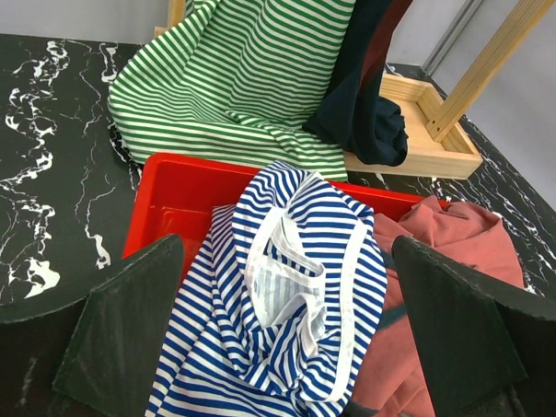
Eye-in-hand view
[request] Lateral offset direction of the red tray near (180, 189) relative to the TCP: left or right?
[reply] Left.
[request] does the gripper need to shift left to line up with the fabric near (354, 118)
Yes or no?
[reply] No.
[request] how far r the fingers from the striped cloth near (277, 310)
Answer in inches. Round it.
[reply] 7 in.
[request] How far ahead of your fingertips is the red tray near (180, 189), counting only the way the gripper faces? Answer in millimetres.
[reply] 190 mm.
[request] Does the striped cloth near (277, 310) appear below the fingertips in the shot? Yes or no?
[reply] Yes.
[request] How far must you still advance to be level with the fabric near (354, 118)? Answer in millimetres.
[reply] 282 mm.
